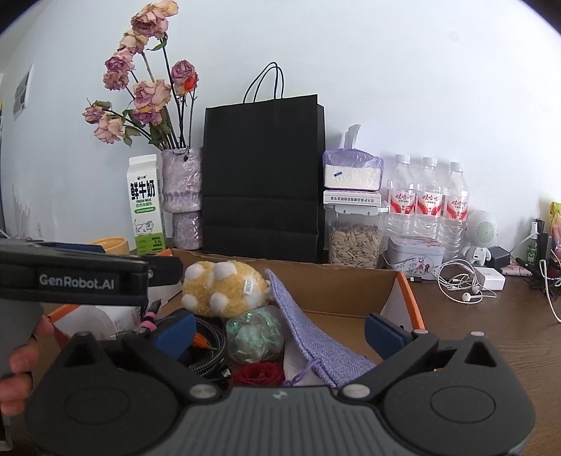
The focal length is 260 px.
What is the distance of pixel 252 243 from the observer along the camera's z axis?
0.535m

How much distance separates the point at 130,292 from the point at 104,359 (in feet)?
0.196

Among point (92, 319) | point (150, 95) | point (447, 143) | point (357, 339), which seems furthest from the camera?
point (447, 143)

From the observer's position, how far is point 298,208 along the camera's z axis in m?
0.481

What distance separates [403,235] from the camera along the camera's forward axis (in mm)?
486

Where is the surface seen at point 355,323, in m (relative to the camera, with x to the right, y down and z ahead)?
(0.093, 0.087, 0.311)

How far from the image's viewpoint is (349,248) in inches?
18.64

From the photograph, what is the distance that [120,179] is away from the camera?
2.412 ft

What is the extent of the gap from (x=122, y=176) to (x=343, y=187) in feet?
2.366

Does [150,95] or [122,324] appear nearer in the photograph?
[122,324]

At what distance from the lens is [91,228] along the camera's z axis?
860 millimetres

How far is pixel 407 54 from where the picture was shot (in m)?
0.409

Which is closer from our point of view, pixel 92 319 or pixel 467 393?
pixel 467 393

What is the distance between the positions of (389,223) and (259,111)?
345 millimetres

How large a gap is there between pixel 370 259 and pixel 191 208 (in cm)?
39.4

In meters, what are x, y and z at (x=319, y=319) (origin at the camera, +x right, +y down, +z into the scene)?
(0.049, 0.084, 0.324)

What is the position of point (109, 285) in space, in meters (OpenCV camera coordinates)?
(-0.084, 0.016, 0.107)

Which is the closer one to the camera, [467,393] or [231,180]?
[467,393]

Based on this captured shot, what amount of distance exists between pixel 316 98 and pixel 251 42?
305 mm

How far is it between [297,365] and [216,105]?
626 mm

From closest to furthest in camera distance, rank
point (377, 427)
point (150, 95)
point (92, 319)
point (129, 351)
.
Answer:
point (377, 427) < point (129, 351) < point (92, 319) < point (150, 95)

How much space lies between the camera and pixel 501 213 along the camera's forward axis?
0.452 meters

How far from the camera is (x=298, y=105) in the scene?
1.392 ft
